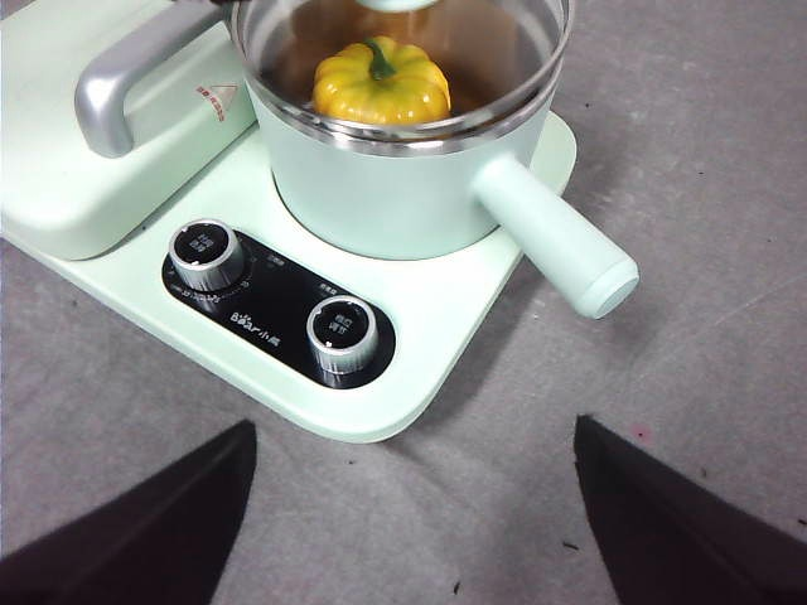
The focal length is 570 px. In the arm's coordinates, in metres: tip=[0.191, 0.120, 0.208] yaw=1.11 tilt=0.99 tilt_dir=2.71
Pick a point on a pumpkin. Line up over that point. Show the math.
Pumpkin: at (381, 82)
Where the gripper would land: (421, 586)
Offset right in the image ≈ -0.022 m
Offset up in the image ≈ 0.230 m
Image right, in the arm's axes = (cos(yaw), sin(yaw)) = (cos(1.11), sin(1.11)) = (0.445, 0.896)
Image up, in the arm's axes = (-sin(yaw), cos(yaw)) = (-0.896, 0.445)
Move = offset right * image right + offset up * image up = -0.022 * (0.445, 0.896) + 0.230 * (-0.896, 0.445) = (-0.216, 0.083) m
Goal = tip + move = (0.191, 0.120) + (-0.216, 0.083) = (-0.025, 0.203) m
Length of the move = sqrt((-0.216)^2 + 0.083^2) = 0.231 m
Lined up to begin with (within 0.02 m)? 0.231 >= 0.02, so no
